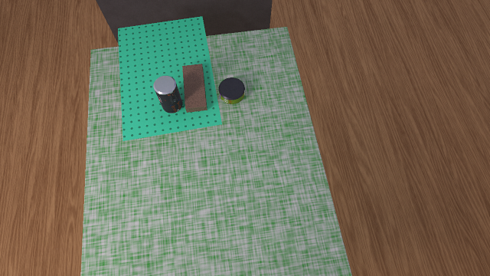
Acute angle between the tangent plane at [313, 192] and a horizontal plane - 0°
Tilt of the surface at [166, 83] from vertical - 90°
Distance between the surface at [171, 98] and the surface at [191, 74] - 5.7 inches
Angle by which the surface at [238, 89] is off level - 1°
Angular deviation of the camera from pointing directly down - 24°
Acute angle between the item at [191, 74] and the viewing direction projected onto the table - 8°
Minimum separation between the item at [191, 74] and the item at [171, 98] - 0.4 inches
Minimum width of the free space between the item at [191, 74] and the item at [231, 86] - 1.7 inches
